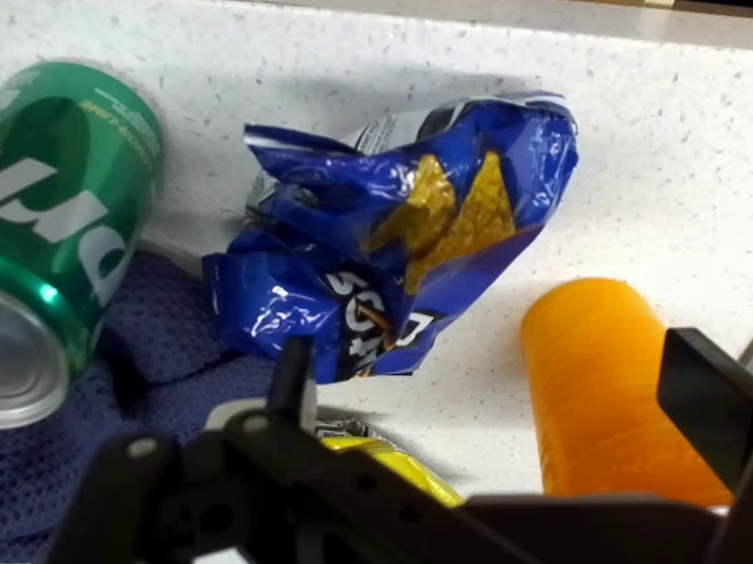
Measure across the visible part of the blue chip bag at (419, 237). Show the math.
True span ≈ 11.4 cm
Edge pixels: (204, 265), (545, 222)
Apparent span = sqrt((545 - 204)^2 + (265 - 222)^2) = 344 px
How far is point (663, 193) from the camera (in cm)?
25.9
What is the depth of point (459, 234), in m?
0.194
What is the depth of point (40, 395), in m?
0.159
